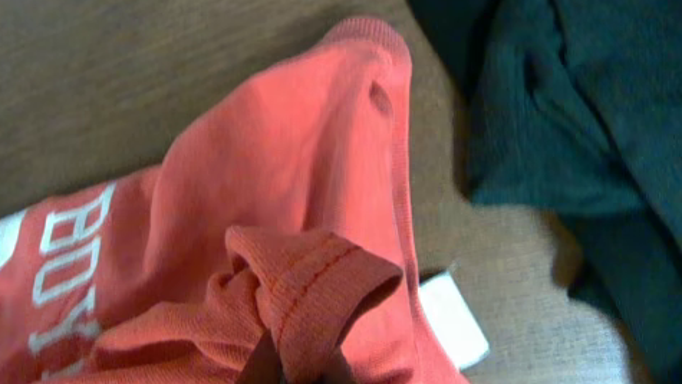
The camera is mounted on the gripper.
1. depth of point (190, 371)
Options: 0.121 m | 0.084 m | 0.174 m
0.174 m
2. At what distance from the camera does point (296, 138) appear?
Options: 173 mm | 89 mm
173 mm
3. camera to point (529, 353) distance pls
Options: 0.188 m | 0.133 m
0.188 m
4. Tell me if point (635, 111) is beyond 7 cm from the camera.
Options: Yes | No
Yes
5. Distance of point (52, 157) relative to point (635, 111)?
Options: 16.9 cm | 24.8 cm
24.8 cm
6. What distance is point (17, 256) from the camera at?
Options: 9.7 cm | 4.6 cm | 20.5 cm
20.5 cm
